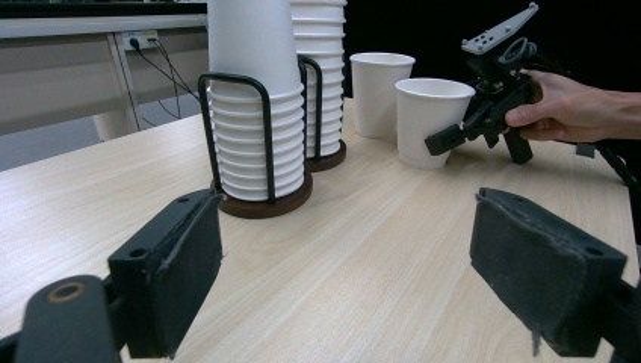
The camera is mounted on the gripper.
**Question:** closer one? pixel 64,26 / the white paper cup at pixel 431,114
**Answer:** The white paper cup at pixel 431,114.

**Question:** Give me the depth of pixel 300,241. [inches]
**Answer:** Approximately 11.0 in.

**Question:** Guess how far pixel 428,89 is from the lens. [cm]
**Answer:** Approximately 41.3 cm.

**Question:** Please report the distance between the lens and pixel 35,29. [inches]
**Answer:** Approximately 43.5 in.

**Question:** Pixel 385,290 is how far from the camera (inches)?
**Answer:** Approximately 9.1 in.

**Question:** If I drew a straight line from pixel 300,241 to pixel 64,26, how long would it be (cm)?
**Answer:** Approximately 137.4 cm.

